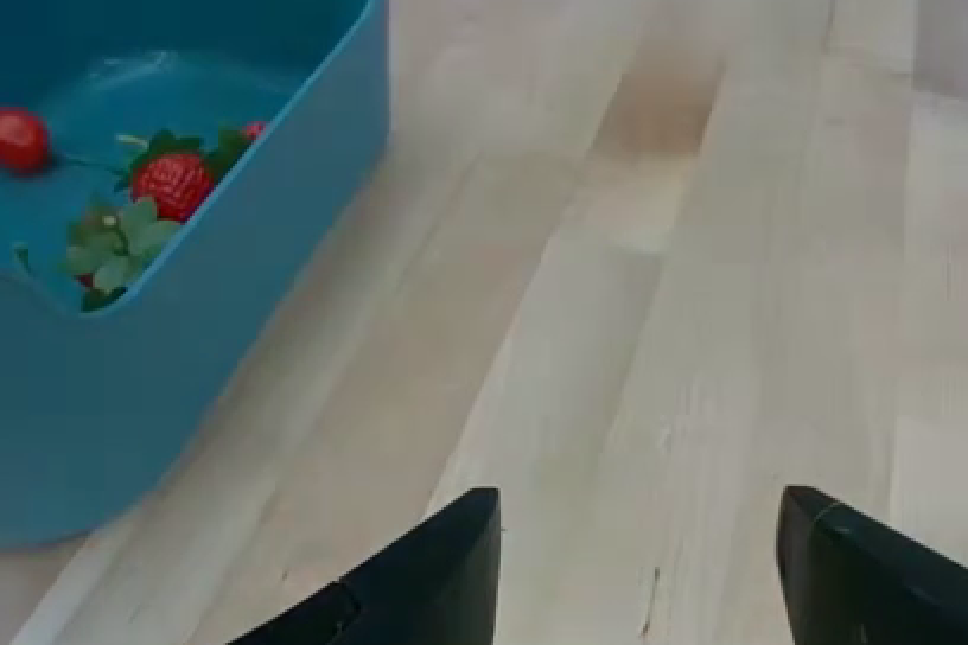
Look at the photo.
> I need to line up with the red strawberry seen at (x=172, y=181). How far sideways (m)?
Left: 0.156 meters.
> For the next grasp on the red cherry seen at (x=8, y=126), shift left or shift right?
Left.
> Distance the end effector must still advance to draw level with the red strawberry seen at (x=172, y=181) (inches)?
7.6 inches.
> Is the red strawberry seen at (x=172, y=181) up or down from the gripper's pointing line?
Up.
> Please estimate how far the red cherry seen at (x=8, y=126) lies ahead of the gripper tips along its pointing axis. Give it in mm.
230 millimeters.
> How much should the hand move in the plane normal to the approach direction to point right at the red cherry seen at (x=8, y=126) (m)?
Left: 0.238 meters, then up: 0.052 meters.
